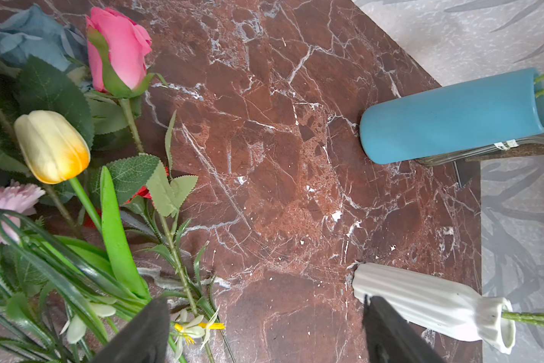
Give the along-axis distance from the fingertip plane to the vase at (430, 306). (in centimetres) 14.1 cm along the approach axis.
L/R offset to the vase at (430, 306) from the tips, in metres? 0.197 m right or so.
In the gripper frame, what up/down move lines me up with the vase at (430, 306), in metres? Shift 0.194 m down.
